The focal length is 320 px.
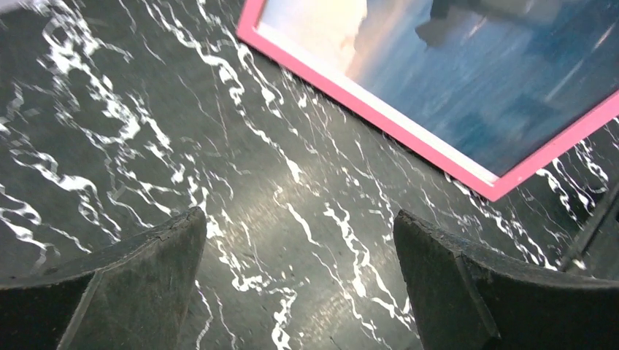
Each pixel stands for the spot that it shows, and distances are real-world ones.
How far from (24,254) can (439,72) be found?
481 mm

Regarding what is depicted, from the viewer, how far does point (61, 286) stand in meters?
0.061

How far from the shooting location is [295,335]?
33.6 cm

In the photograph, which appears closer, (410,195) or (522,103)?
(522,103)

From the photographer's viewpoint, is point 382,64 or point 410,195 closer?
point 382,64

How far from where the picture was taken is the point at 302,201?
38.7cm

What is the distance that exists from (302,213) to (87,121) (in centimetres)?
26.5

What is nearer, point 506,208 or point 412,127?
point 412,127

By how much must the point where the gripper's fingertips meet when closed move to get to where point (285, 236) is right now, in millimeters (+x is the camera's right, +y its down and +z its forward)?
(-19, 50, 218)

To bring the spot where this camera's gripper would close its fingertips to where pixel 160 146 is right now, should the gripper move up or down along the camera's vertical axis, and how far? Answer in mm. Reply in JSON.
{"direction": "up", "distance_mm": 54}

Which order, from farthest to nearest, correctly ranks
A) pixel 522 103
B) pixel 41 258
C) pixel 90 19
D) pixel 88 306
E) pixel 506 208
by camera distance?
pixel 506 208 > pixel 90 19 > pixel 522 103 > pixel 41 258 > pixel 88 306

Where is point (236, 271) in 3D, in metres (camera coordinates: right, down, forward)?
(-0.073, 0.101, 0.342)

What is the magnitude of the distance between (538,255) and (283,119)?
41.6 cm

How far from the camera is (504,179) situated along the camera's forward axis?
0.424m

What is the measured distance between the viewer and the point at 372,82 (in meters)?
0.418

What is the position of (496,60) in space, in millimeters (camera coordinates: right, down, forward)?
(216, -132, 349)

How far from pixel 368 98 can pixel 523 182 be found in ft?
0.954

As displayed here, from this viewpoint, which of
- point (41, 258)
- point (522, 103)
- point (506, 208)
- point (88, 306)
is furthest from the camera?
point (506, 208)

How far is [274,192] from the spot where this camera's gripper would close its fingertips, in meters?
0.234

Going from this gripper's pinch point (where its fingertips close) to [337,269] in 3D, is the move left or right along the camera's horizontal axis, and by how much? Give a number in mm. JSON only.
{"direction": "right", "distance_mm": 42}

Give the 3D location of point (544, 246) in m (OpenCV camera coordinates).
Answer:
(0.357, 0.102, 0.461)

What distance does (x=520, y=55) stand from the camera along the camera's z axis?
0.338 metres

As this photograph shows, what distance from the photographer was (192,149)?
0.372 m

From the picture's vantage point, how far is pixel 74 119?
348 mm

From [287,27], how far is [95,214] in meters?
0.319

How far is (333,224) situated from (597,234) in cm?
44.6

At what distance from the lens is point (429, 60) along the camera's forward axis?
376 millimetres
